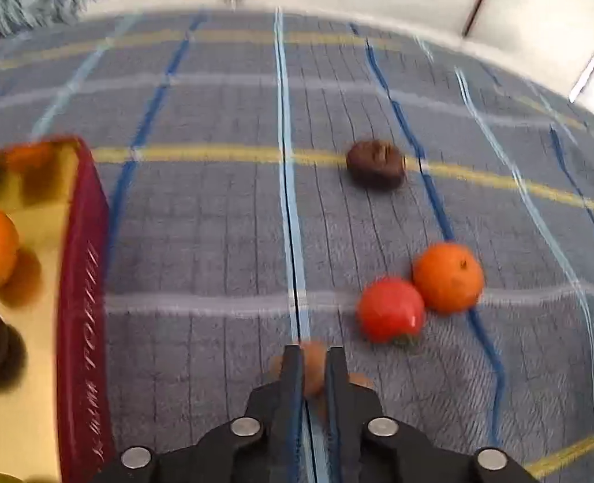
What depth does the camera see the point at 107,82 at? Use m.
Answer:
Depth: 0.275m.
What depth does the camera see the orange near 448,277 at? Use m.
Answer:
Depth: 0.162m.
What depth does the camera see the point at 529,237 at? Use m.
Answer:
Depth: 0.229m.
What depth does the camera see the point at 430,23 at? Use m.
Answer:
Depth: 0.608m.
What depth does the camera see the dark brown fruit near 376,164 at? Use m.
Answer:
Depth: 0.214m.
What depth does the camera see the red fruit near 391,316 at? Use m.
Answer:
Depth: 0.150m.
